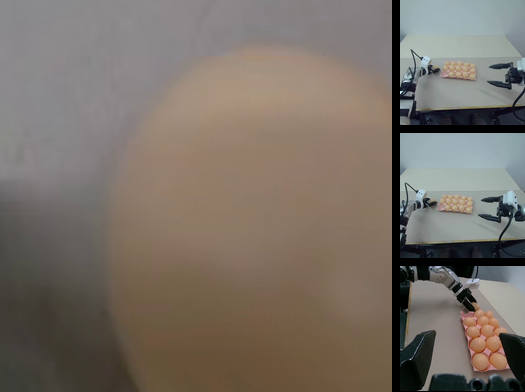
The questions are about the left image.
**Question:** What is the Euclidean distance between the spot at pixel (355, 108) and the egg @ (297, 273) (meters)? Digits only.
**Answer:** 0.018

**Question:** The spot at pixel (349, 9) vs the egg @ (297, 273), which is nearer the lens?
**Answer:** egg @ (297, 273)

**Question:** Estimate the distance from the camera to the spot at pixel (301, 353). I need it in meters. Digits only.
**Answer:** 0.074

**Question:** For the log: distance between the spot at pixel (349, 9) and the spot at pixel (317, 172) (meters)? Digits only.
**Answer:** 0.051

**Question:** Which of the spot at pixel (49, 311) or the spot at pixel (317, 172) is the shorter distance from the camera?
**Answer:** spot at pixel (317, 172)

